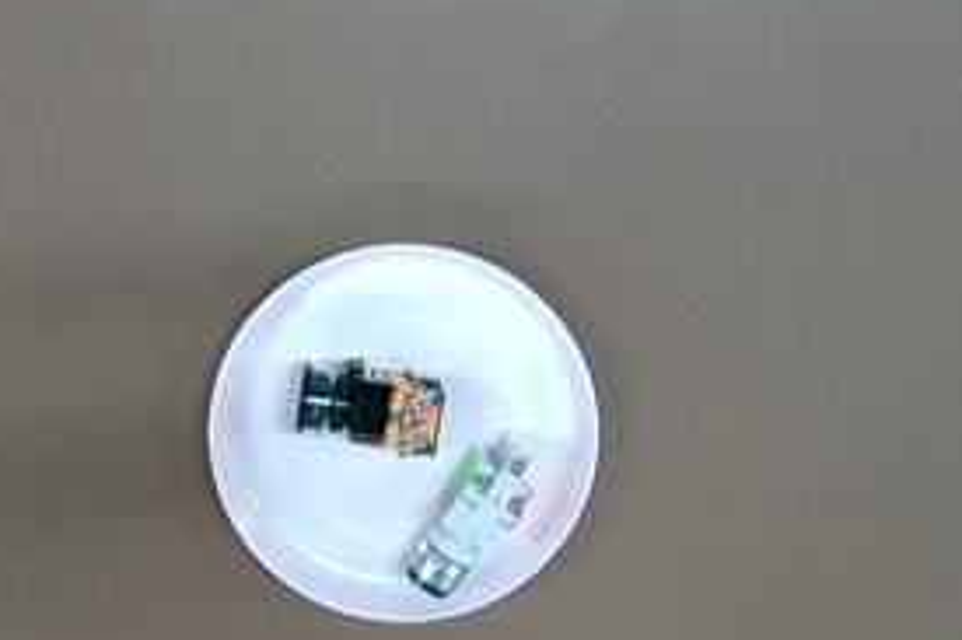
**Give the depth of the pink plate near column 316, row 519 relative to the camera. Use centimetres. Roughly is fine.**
66 cm

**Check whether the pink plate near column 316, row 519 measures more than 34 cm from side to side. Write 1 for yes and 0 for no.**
0

